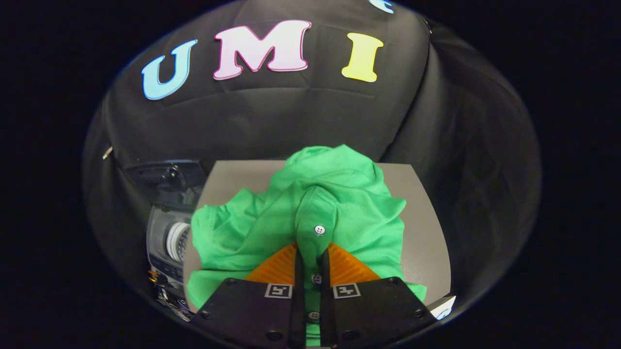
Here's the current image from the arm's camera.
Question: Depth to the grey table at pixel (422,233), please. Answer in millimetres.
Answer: ~212mm

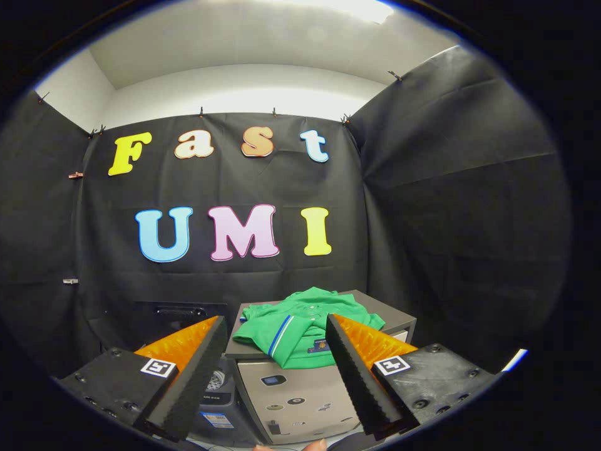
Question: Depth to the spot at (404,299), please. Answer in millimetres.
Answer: ~983mm

